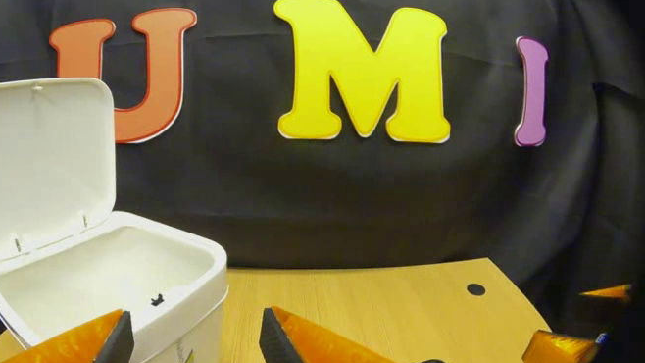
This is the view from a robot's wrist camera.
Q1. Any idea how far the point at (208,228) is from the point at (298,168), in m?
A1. Roughly 0.213 m in a straight line.

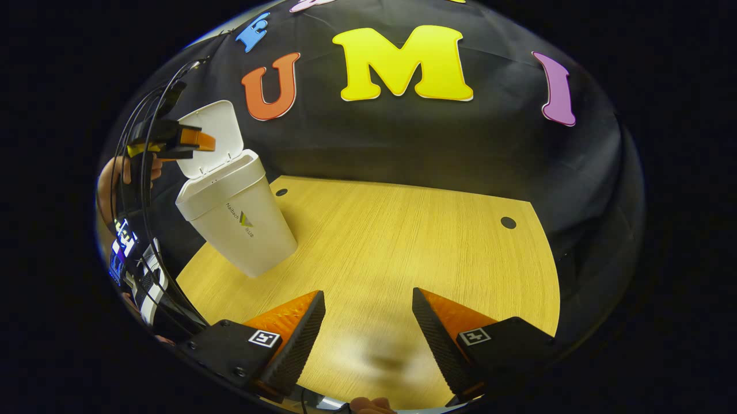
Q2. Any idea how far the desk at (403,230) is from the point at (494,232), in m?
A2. Roughly 0.271 m in a straight line.

